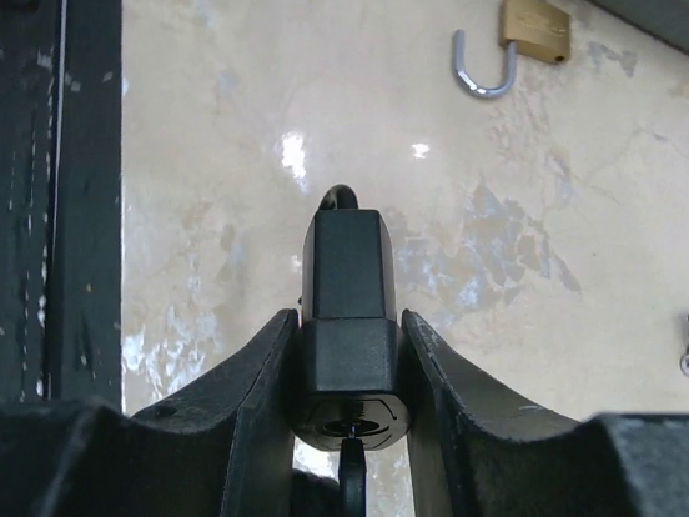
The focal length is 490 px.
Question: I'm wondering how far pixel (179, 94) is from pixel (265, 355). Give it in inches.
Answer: Somewhere around 11.7 in.

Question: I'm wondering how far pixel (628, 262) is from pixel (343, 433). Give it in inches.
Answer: Somewhere around 14.5 in.

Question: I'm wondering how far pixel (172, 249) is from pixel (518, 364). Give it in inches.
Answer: Somewhere around 10.1 in.

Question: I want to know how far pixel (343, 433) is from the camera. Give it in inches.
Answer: 5.0 in.

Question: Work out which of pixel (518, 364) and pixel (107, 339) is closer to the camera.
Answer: pixel (107, 339)

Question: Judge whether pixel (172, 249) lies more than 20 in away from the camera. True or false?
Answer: False.

